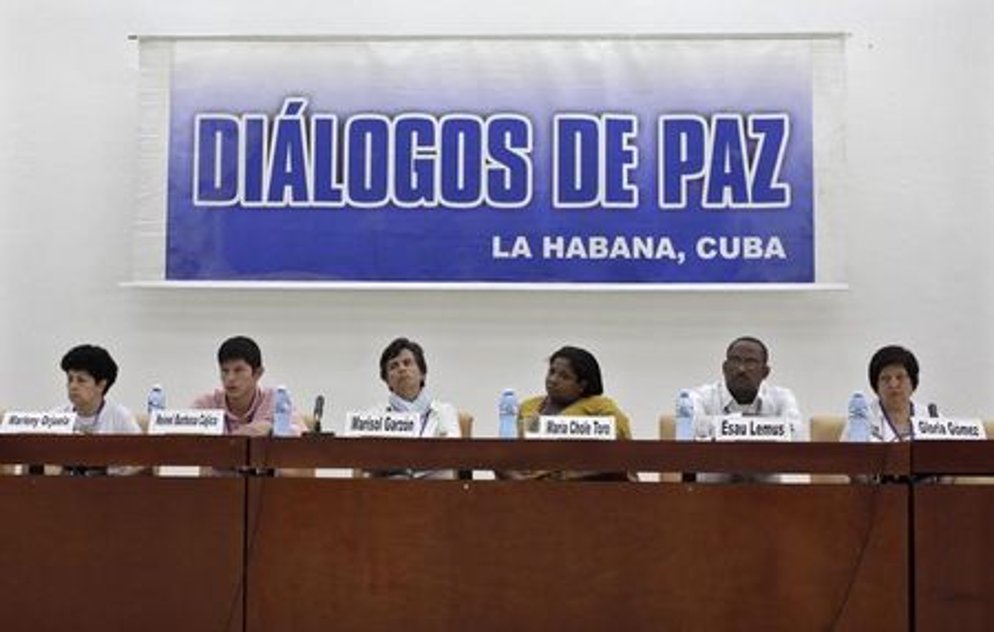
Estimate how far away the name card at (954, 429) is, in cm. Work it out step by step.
Edges: (913, 428), (984, 428)
Real span ≈ 17.7 cm
Span in the image = 984 - 913 = 71 px
Focal length ≈ 1280 px
Distance = focal length * real span / span in the image = 1280 * 17.7 / 71 = 319.1 cm
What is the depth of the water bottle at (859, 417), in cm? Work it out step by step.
Edges: (859, 392), (859, 441)
Real span ≈ 13.7 cm
Span in the image = 441 - 392 = 49 px
Distance = focal length * real span / span in the image = 1280 * 13.7 / 49 = 357.9 cm
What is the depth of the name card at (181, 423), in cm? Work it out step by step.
Edges: (148, 422), (225, 422)
Real span ≈ 19.3 cm
Span in the image = 225 - 148 = 77 px
Distance = focal length * real span / span in the image = 1280 * 19.3 / 77 = 320.8 cm
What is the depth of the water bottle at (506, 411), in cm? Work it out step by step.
Edges: (507, 389), (507, 438)
Real span ≈ 14.0 cm
Span in the image = 438 - 389 = 49 px
Distance = focal length * real span / span in the image = 1280 * 14.0 / 49 = 365.7 cm
